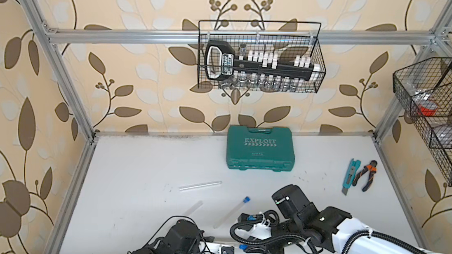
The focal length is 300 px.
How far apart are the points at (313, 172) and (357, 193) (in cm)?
16.2
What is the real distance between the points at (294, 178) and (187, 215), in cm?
40.8
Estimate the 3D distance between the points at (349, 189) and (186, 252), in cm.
66.6
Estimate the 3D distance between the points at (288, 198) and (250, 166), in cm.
44.8
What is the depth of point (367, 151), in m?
1.170
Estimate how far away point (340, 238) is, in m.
0.567
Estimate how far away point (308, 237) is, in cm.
60.3
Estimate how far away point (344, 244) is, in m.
0.558
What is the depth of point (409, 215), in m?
1.049
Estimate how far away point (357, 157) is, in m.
1.146
